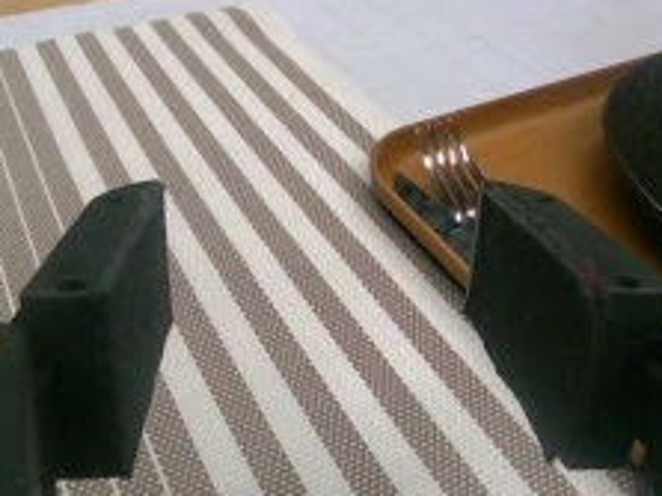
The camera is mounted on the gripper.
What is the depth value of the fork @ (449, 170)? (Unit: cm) 29.9 centimeters
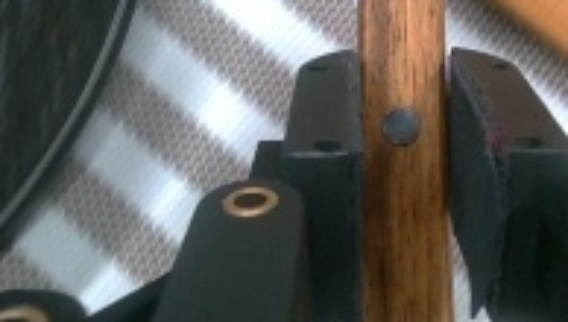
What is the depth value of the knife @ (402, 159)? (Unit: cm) 10.2 centimeters
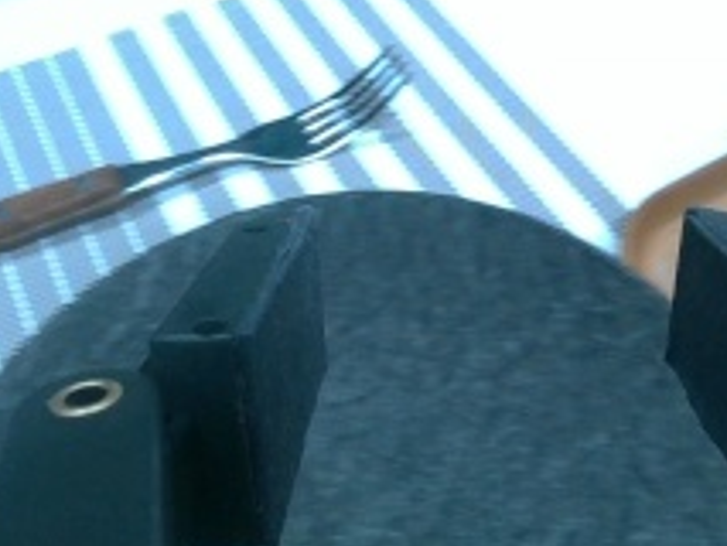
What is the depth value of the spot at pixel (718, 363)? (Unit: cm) 9.6 centimeters
